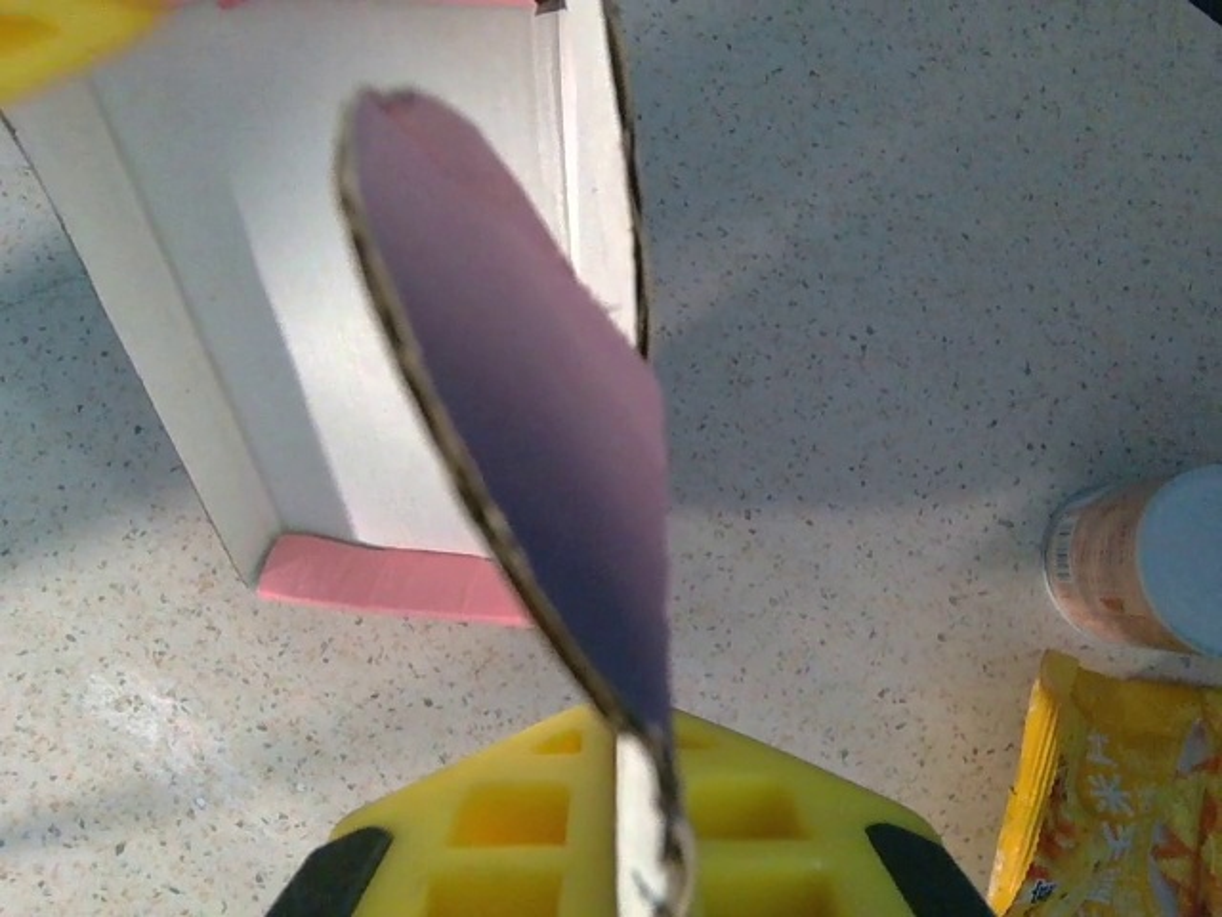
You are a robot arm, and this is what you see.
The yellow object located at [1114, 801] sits 0.30 m from the camera.
